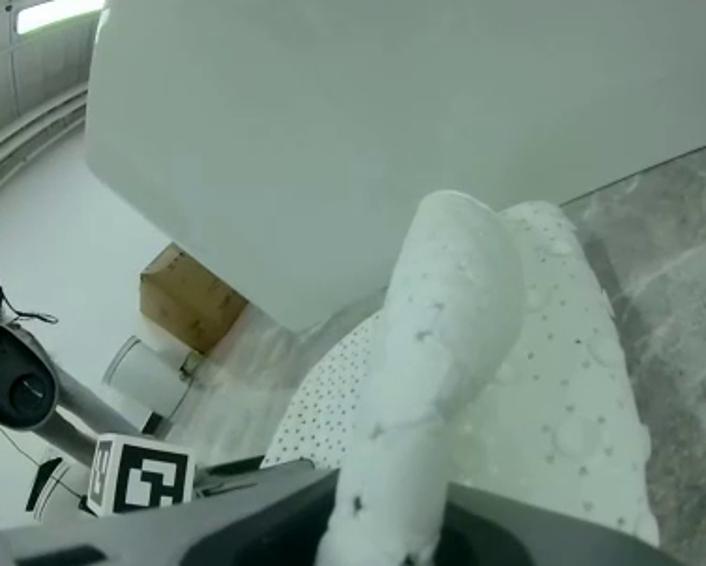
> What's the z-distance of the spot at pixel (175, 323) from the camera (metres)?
1.852
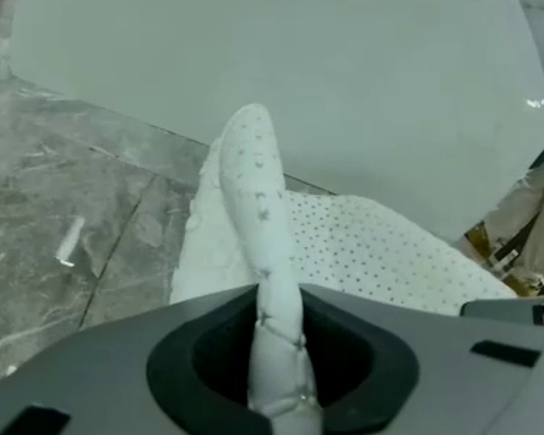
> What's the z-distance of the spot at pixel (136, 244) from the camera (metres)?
0.175
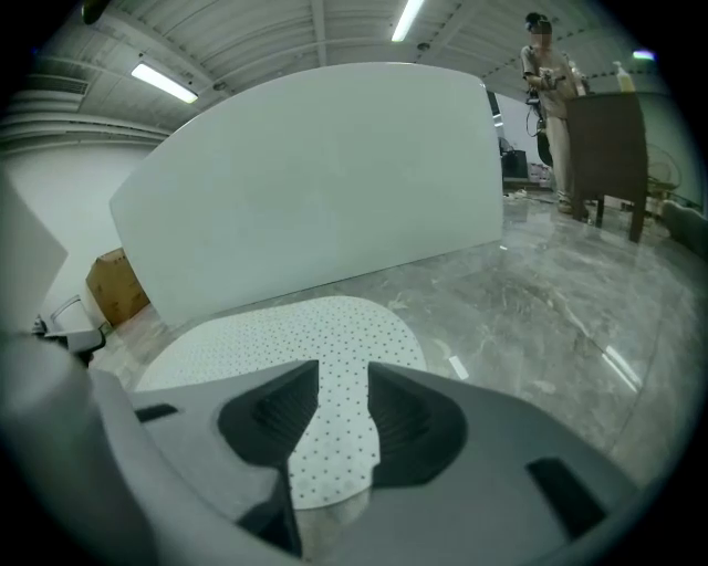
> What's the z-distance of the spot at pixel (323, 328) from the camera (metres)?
0.297
